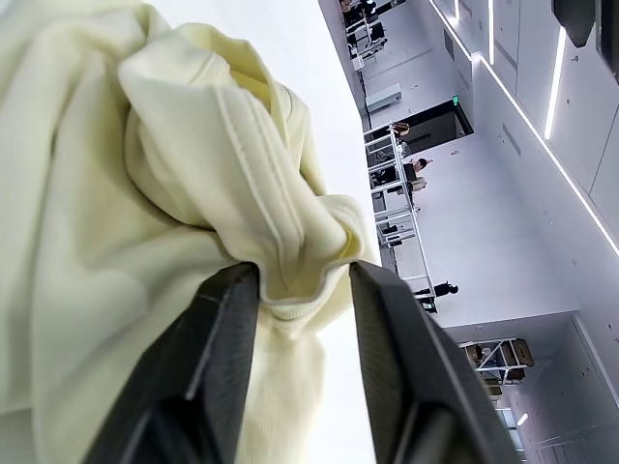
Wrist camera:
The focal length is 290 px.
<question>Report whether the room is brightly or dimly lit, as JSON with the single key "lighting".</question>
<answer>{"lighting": "bright"}</answer>
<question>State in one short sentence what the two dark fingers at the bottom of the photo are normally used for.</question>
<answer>They are used to grip and pick up objects.</answer>
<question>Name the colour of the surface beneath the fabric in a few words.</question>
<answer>Plain white</answer>
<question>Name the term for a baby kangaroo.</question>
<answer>A joey</answer>
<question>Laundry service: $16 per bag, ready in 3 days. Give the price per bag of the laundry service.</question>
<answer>$16 per bag</answer>
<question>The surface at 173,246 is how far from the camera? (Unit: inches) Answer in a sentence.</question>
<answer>It's roughly 3.6 in from the lens.</answer>
